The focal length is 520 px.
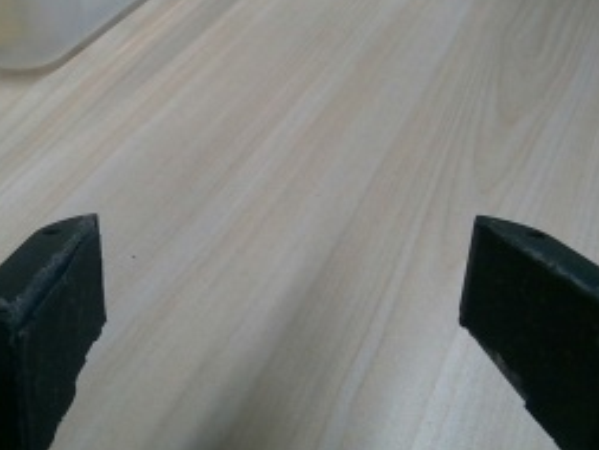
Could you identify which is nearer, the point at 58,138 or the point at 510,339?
the point at 510,339

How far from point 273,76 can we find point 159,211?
0.265ft

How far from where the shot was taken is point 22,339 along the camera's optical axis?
61 millimetres

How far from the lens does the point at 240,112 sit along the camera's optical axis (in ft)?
0.650

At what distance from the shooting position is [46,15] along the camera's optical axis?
0.529 ft

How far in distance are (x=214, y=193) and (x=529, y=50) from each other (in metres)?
0.178

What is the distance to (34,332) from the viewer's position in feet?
0.210

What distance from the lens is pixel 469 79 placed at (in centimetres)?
23.9

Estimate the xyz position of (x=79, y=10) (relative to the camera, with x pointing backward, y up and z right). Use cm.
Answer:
(-17.4, 7.7, -7.9)

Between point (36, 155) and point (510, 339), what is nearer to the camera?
point (510, 339)

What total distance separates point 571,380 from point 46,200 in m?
0.149

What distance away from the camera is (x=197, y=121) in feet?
0.626

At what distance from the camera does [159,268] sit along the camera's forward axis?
0.157 m

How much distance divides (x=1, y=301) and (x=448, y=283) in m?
0.147

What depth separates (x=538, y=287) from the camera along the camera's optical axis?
0.273ft

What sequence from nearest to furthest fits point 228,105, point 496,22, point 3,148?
1. point 3,148
2. point 228,105
3. point 496,22

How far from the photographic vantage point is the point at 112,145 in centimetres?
17.7

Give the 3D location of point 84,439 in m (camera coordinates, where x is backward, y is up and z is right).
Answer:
(-0.128, -0.056, -0.056)

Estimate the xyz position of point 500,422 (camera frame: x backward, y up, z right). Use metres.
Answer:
(-0.159, -0.058, 0.058)

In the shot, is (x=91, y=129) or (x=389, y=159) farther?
(x=389, y=159)

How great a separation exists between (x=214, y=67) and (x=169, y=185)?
62mm

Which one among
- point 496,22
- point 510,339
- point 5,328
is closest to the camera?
point 5,328

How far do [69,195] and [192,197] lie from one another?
41mm
